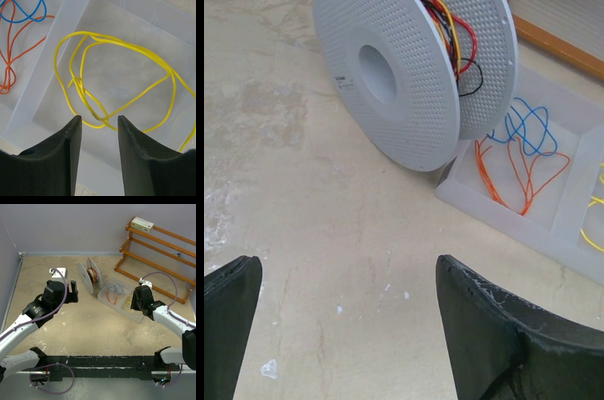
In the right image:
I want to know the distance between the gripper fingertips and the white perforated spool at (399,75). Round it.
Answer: That's about 19cm.
